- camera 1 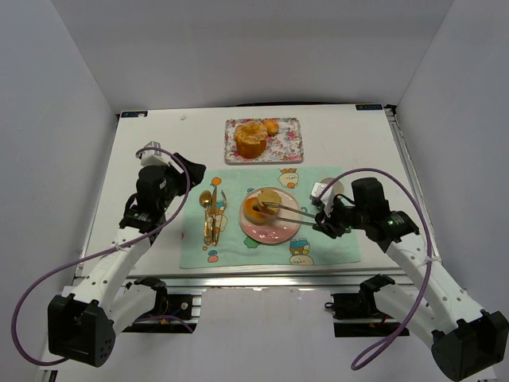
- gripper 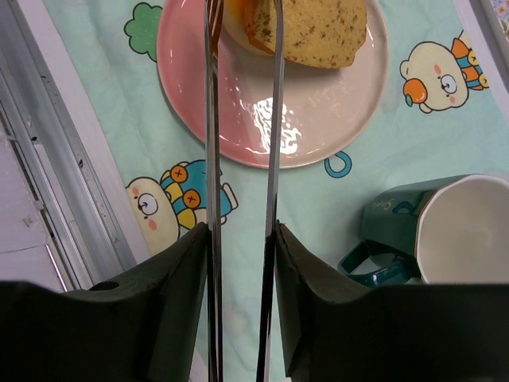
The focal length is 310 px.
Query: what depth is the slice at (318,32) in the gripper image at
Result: roughly 9.4 inches
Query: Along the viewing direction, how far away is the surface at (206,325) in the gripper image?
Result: roughly 10.8 inches
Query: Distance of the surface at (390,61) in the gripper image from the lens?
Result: roughly 11.7 inches
